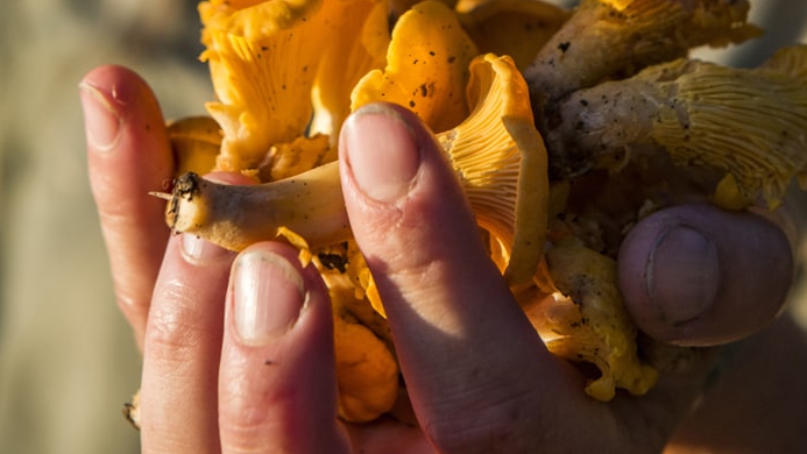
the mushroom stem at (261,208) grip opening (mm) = 9
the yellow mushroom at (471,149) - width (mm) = 36
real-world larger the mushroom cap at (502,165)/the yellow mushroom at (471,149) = yellow mushroom
